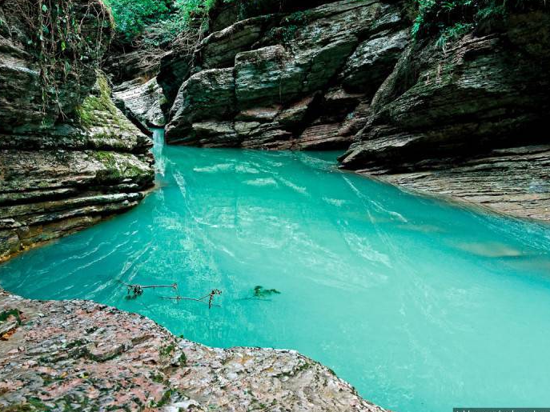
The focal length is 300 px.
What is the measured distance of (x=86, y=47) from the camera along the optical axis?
15.9ft

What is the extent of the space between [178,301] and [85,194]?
3.24 m

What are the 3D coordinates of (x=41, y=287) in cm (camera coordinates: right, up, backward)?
(-253, -88, -327)

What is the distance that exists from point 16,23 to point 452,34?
866 cm

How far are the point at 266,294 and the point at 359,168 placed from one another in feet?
22.9

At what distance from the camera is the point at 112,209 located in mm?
5481

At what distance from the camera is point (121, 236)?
470 cm

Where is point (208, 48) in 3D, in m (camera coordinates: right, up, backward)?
(-3.27, 7.76, -15.01)

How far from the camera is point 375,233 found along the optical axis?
490 centimetres

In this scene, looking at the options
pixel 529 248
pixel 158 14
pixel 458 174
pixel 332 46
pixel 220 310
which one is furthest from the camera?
pixel 158 14

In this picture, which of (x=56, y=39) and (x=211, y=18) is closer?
(x=56, y=39)

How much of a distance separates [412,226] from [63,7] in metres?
6.13

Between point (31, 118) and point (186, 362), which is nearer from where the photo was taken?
point (186, 362)

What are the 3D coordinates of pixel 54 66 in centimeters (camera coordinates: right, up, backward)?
(-325, 205, -446)

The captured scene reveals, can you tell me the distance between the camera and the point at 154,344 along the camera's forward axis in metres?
1.82

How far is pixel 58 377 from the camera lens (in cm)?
137

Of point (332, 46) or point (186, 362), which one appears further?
point (332, 46)

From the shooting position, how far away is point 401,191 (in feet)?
23.8

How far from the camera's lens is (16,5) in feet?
13.1

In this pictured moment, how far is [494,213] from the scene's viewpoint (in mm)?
5611

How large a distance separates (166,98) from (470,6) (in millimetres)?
17192

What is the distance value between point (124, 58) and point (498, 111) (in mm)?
25580

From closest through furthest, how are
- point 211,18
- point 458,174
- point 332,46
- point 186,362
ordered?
1. point 186,362
2. point 458,174
3. point 332,46
4. point 211,18
